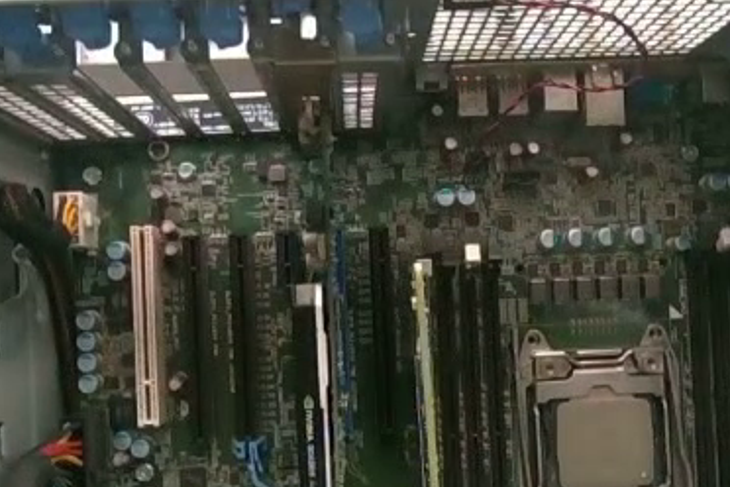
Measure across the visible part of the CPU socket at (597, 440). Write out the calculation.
Actual size ≈ 7.5 cm
Edges: (518, 444), (683, 436)
Size in the image = √((683 − 518)² + (444 − 436)²) = 165 px
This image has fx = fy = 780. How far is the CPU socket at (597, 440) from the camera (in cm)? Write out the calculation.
Depth = focal length × actual size ÷ size in the image = 780 × 7.5 ÷ 165 = 35.5 cm
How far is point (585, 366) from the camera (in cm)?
34.8
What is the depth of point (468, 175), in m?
0.353
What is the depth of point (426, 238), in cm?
35.1
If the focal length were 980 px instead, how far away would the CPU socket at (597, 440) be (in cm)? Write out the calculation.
Depth = focal length × actual size ÷ size in the image = 980 × 7.5 ÷ 165 = 44.5 cm
